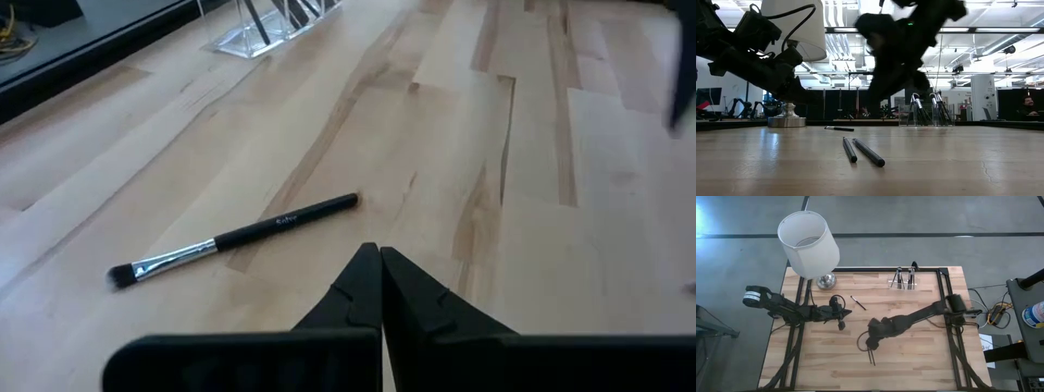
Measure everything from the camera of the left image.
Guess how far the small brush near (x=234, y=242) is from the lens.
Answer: That's 18.8 cm.
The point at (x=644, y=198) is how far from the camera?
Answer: It's 21.8 cm away.
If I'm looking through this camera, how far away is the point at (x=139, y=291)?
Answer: About 17.1 cm from the camera.
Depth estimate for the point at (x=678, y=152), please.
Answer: 25.0 cm, roughly.
